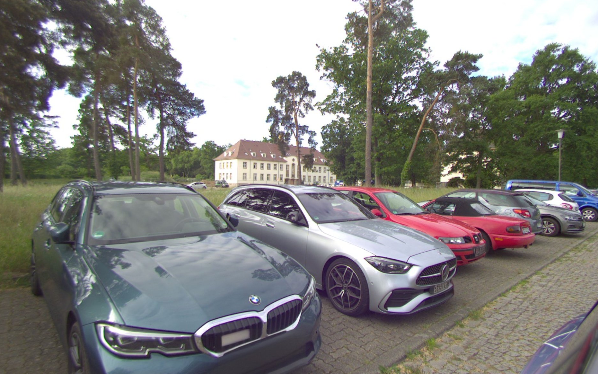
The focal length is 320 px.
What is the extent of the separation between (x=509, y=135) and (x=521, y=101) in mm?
6167

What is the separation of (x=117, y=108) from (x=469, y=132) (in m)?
56.8

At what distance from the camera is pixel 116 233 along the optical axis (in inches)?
148

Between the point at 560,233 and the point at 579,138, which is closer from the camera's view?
the point at 560,233

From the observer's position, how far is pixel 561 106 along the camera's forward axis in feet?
185

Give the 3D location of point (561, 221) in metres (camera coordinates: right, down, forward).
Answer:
(8.59, 1.10, 10.47)

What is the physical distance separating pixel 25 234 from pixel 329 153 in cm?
7039

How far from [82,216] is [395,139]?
51.4 m

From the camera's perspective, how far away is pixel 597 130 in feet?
194

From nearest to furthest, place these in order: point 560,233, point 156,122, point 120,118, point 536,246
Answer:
point 536,246 → point 560,233 → point 156,122 → point 120,118

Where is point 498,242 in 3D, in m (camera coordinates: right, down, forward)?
(4.28, 1.14, 6.85)

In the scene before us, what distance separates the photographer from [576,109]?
51.7 m

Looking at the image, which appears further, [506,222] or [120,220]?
[506,222]

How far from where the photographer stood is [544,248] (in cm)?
805

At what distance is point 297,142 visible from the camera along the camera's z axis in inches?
2297

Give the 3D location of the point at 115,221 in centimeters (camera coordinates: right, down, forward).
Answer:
(-257, 46, 447)

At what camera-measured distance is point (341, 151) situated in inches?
2978

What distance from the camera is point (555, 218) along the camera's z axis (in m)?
10.5

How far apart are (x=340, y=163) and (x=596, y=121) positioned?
157 feet

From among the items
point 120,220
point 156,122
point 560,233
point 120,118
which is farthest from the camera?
point 120,118

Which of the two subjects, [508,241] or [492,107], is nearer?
[508,241]

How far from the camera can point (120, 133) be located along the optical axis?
152ft

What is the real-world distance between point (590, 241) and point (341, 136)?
69.0m
